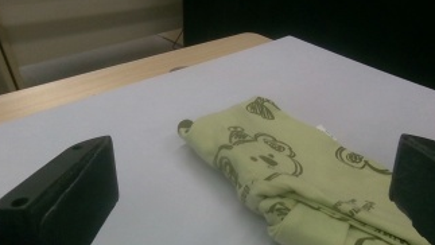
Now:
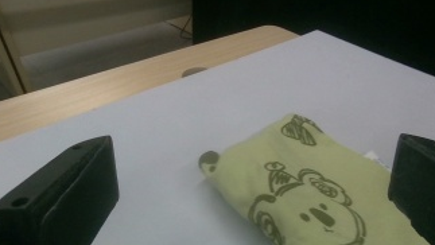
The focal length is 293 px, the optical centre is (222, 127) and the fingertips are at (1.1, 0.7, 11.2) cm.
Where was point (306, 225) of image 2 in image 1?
[254, 163]
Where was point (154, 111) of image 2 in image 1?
[142, 96]
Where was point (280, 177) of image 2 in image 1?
[239, 135]
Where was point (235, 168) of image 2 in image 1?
[204, 130]
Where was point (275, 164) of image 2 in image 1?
[236, 128]
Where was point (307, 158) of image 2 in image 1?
[265, 126]
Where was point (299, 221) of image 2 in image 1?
[249, 161]
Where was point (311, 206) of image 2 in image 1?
[261, 154]
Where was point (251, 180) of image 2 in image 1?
[216, 137]
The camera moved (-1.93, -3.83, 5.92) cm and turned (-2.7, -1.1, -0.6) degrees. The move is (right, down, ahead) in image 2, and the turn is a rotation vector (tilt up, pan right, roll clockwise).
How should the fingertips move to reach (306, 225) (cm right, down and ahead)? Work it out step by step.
In image 1: (254, 163)
Lens distortion: small
Corrected for the turn = (254, 163) rotated by (2.7, 1.1, 0.6) degrees = (259, 149)
Shift in y = 149 − 225 = -76 px
Pixels from centre = 149 − 127 = 22 px
Depth = (focal length × move down − pixels from centre × move ahead) / shift = (293 × (-3.83) − 22 × 5.92) / (-76) = (-1122.19 − 130.24) / (-76) = -1252.43 / (-76) = 16.5 cm
Right of the camera = (x − centre x) × depth / focal length = (306 − 222) × 16.5 / 293 = 4.7 cm
Down from the camera = (y − centre y) × depth / focal length = (225 − 127) × 16.5 / 293 = 5.5 cm
From the fingertips = (right, down, depth) − fingertips = (4.7, 5.5, 16.5) − (1.1, 0.7, 11.2) = (3.6, 4.8, 5.3) cm
Between the fingers? no
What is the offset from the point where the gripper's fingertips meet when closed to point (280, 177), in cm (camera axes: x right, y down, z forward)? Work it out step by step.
In image 1: (239, 135)
Lens distortion: small
Corrected for the turn = (239, 135) rotated by (2.7, 1.1, 0.6) degrees = (245, 121)
Shift in y = 121 − 177 = -56 px
Pixels from centre = 121 − 127 = -6 px
Depth = (focal length × move down − pixels from centre × move ahead) / shift = (293 × (-3.83) − (-6) × 5.92) / (-56) = (-1122.19 − (-35.52)) / (-56) = -1086.67 / (-56) = 19.4 cm
Right of the camera = (x − centre x) × depth / focal length = (280 − 222) × 19.4 / 293 = 3.8 cm
Down from the camera = (y − centre y) × depth / focal length = (177 − 127) × 19.4 / 293 = 3.3 cm
From the fingertips = (right, down, depth) − fingertips = (3.8, 3.3, 19.4) − (1.1, 0.7, 11.2) = (2.7, 2.6, 8.2) cm
Between the fingers? no
